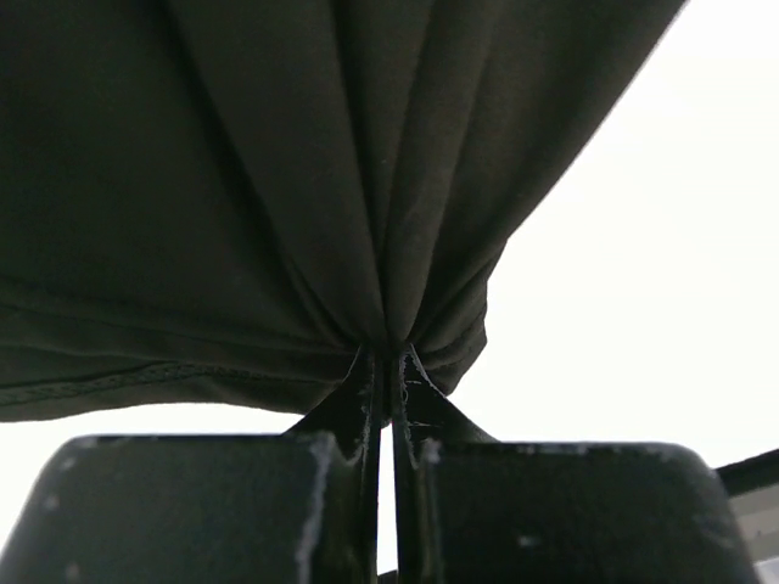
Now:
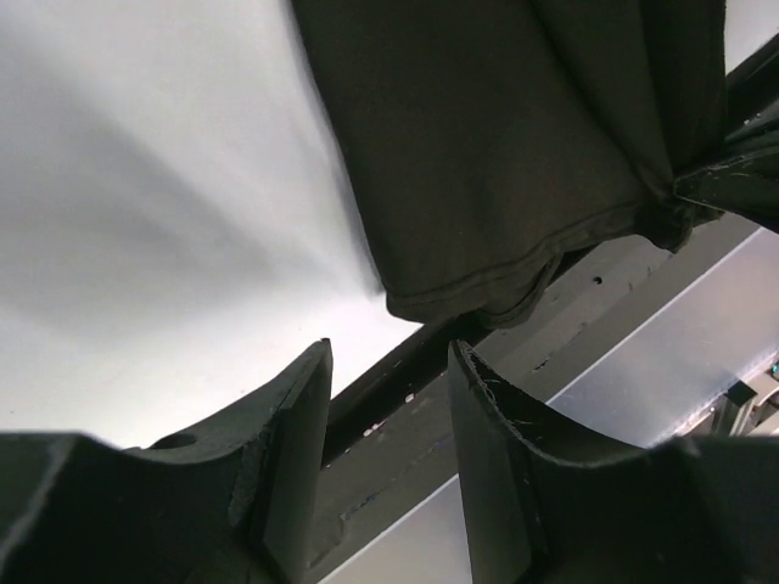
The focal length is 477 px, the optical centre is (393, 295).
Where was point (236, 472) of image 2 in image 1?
on the gripper
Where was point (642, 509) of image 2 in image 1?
on the gripper
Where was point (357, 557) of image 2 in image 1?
out of view
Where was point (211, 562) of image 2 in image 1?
on the gripper
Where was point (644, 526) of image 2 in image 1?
on the gripper
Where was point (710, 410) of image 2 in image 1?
out of view
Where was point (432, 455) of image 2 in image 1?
out of view
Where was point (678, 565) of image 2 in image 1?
on the gripper
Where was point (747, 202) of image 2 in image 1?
moved
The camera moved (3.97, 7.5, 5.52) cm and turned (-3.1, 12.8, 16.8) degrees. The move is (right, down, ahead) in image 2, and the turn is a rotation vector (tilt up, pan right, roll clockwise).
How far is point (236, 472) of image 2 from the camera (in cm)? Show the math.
In image 1: it moves with the camera, so can't triangulate
Depth ≈ 6.3 cm
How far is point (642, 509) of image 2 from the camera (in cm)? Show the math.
In image 1: it moves with the camera, so can't triangulate
Depth ≈ 4.2 cm
